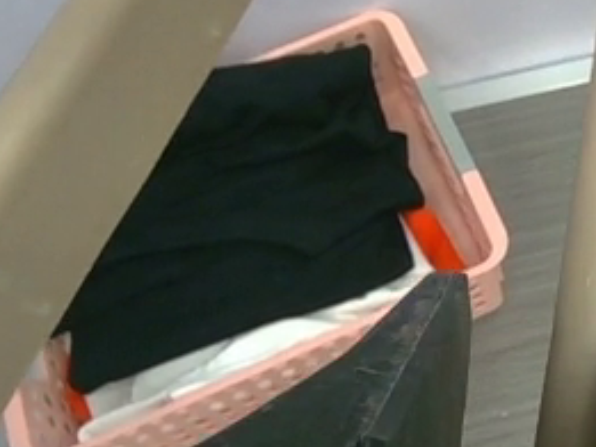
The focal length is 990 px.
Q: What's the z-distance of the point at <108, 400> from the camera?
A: 0.648 m.
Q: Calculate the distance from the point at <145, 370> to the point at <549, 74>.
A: Roughly 0.341 m in a straight line.
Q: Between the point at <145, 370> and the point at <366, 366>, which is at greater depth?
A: The point at <145, 370> is farther.
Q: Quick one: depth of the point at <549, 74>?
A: 0.708 m.
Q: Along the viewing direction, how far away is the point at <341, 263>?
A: Maybe 0.615 m.
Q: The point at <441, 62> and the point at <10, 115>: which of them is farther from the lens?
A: My answer is the point at <441, 62>.
